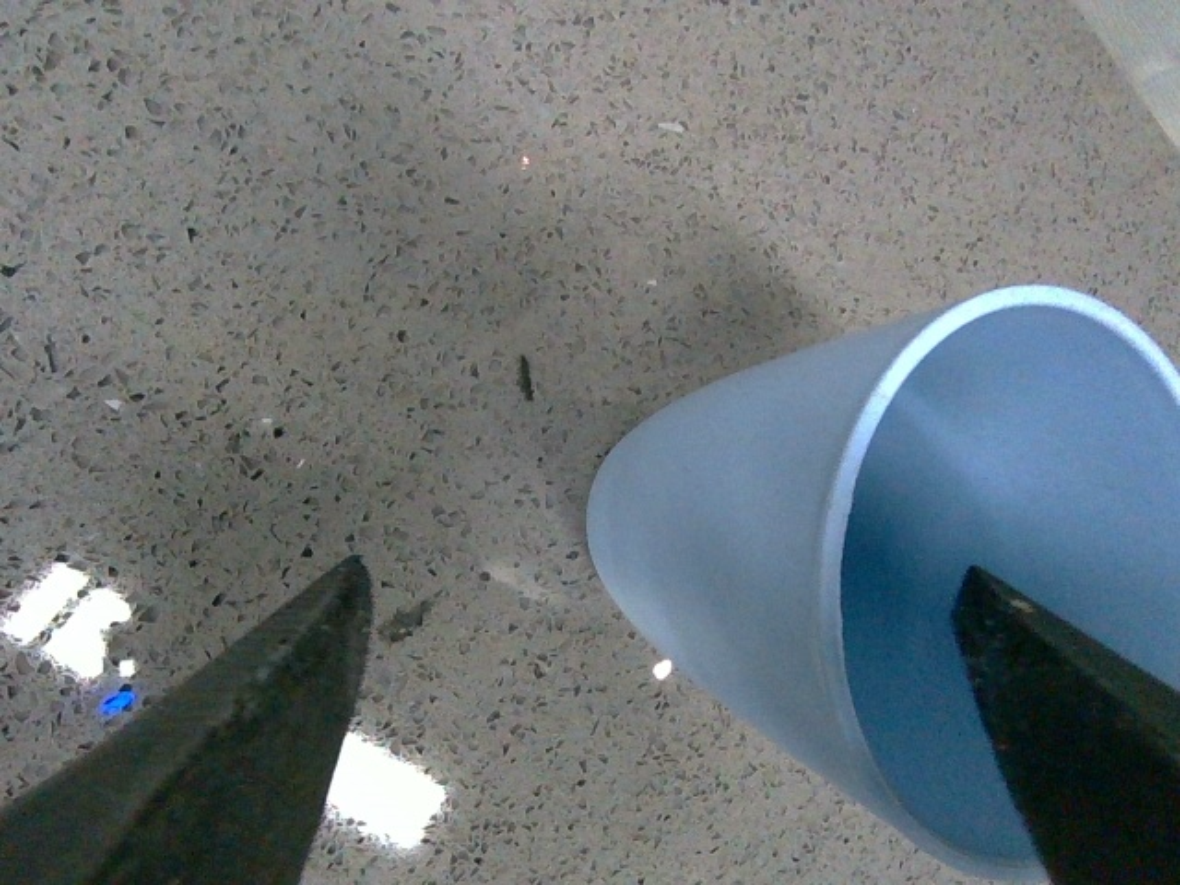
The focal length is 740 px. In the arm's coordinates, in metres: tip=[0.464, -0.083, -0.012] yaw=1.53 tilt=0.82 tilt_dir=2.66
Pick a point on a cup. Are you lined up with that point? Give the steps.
Cup: at (793, 554)
Going straight down, the gripper lands at: (662, 586)
Offset right in the image: about 0.004 m
Offset up in the image: about 0.004 m
Image right, in the arm's axes = (cos(yaw), sin(yaw)) = (cos(1.53), sin(1.53)) = (0.041, 0.999)
Image up, in the arm's axes = (-sin(yaw), cos(yaw)) = (-0.999, 0.041)
Move = offset right * image right + offset up * image up = 0.004 * (0.041, 0.999) + 0.004 * (-0.999, 0.041) = (-0.004, 0.004) m
Goal = tip + move = (0.464, -0.083) + (-0.004, 0.004) = (0.460, -0.079) m
Distance to move = sqrt((-0.004)^2 + 0.004^2) = 0.006 m
Lined up (within 0.02 m)? 0.006 < 0.02, so yes
